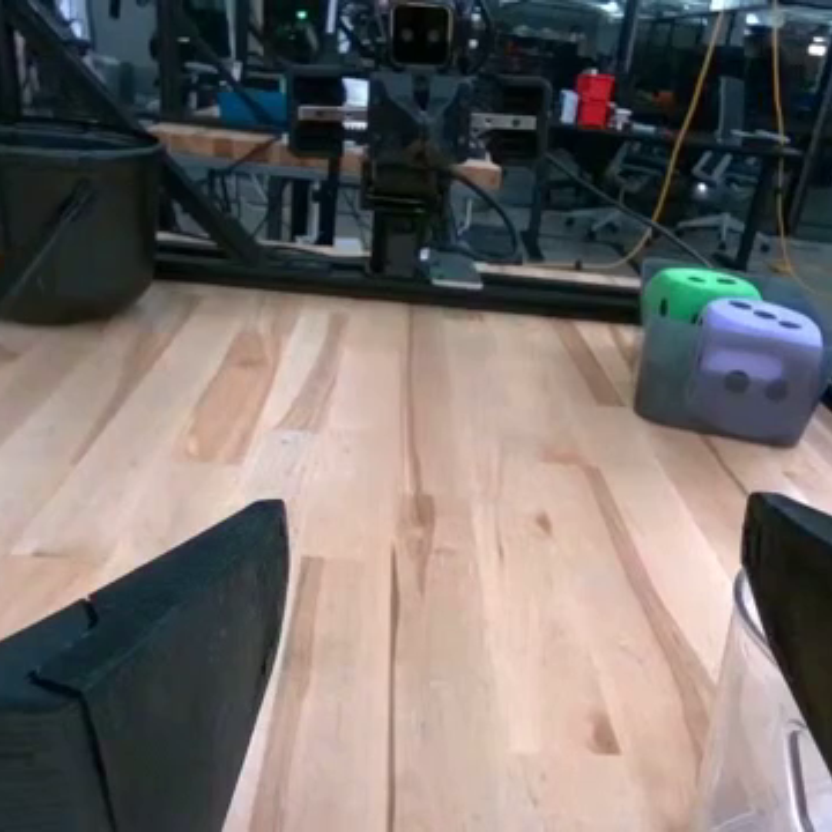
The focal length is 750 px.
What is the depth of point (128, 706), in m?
0.06
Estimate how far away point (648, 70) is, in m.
4.09
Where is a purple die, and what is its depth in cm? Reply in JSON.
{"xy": [756, 377], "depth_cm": 52.7}
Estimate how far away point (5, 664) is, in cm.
6.2
